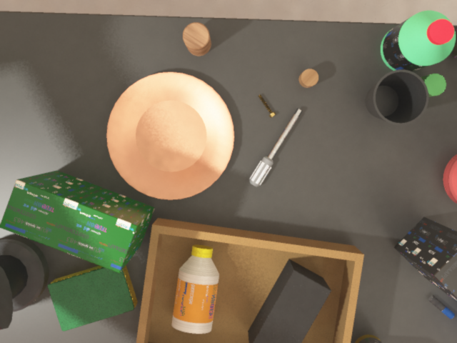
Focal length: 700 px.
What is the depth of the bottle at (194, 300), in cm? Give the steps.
True size ≈ 12.6 cm
Opposite edges: (190, 332), (203, 245)
Size in pixels = √((203 - 190)² + (332 - 245)²) = 88 px
Depth = focal length · true size / size in pixels = 700 · 12.6 / 88 = 100.2 cm
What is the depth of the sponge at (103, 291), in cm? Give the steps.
True size ≈ 11.6 cm
Opposite edges: (54, 306), (131, 283)
Size in pixels = √((131 - 54)² + (306 - 283)²) = 80 px
Depth = focal length · true size / size in pixels = 700 · 11.6 / 80 = 101.5 cm
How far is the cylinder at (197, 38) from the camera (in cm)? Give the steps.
True size ≈ 3.5 cm
Opposite edges: (185, 45), (208, 33)
Size in pixels = √((208 - 185)² + (45 - 33)²) = 26 px
Depth = focal length · true size / size in pixels = 700 · 3.5 / 26 = 94.2 cm
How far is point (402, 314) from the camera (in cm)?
105.9
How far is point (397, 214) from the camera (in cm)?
105.0
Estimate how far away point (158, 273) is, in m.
1.053
